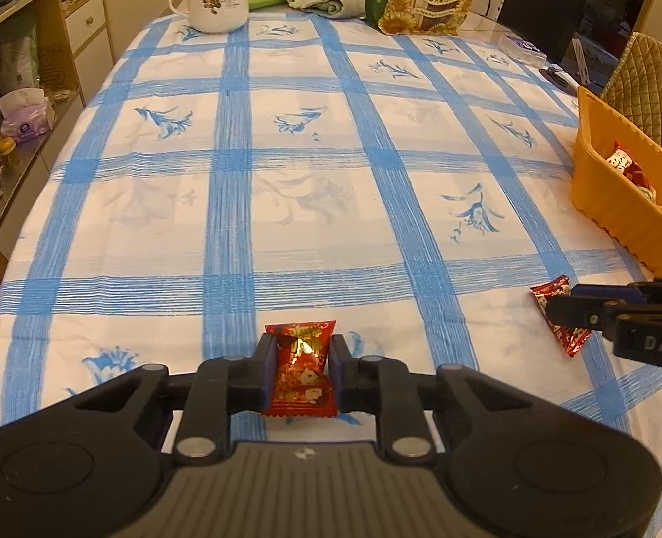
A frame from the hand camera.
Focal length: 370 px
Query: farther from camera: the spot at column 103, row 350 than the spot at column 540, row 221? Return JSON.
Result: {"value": false}
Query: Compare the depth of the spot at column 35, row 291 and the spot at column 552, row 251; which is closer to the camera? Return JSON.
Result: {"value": "spot at column 35, row 291"}
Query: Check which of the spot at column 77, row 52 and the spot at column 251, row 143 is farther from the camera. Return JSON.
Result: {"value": "spot at column 77, row 52"}
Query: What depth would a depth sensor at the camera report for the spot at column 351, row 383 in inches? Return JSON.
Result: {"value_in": 3.9}
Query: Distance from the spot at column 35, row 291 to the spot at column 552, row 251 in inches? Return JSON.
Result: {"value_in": 14.2}
